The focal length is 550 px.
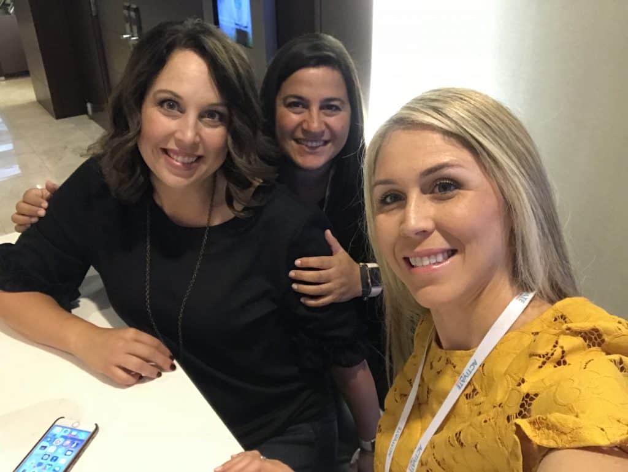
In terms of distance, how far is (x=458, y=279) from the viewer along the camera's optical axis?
0.81 meters

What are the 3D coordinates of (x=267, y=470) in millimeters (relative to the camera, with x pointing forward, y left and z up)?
(896, 76, -384)

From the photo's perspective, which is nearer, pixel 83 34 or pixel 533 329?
pixel 533 329

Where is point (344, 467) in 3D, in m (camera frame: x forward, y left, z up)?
(1.40, -0.08, -0.59)

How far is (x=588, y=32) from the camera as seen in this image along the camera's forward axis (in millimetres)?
1293

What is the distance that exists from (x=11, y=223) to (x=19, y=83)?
4.16m

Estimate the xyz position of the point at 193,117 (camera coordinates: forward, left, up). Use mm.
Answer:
(1123, 248, 243)

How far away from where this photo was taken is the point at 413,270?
0.85m

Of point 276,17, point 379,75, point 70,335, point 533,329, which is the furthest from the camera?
point 276,17

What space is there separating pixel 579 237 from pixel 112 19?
3906 mm

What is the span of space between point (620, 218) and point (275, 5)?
1.65 meters

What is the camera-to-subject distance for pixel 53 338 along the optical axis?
1.10 metres

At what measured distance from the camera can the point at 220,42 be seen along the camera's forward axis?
1.14 metres

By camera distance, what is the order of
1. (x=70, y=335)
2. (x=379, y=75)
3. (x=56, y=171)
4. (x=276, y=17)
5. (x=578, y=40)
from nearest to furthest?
(x=70, y=335) → (x=578, y=40) → (x=379, y=75) → (x=276, y=17) → (x=56, y=171)

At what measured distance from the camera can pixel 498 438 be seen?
71cm

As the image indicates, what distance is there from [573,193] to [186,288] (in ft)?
3.37

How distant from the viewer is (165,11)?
3.23 m

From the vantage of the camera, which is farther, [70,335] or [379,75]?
[379,75]

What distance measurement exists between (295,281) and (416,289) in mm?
357

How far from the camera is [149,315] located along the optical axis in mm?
1210

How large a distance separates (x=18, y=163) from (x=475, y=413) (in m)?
4.39

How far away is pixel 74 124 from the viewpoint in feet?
16.7

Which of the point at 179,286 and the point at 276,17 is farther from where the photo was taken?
the point at 276,17
